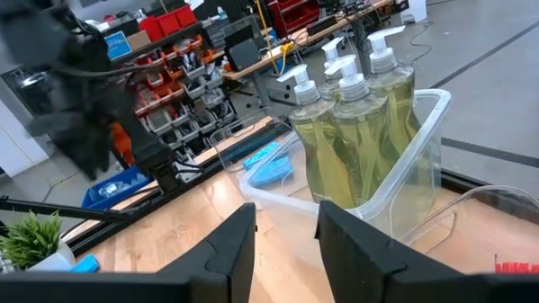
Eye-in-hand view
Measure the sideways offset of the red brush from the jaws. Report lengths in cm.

right: 23.8 centimeters

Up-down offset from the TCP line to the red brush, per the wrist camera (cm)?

down: 13.0 centimeters

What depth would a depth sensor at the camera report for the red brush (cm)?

27.2 centimeters

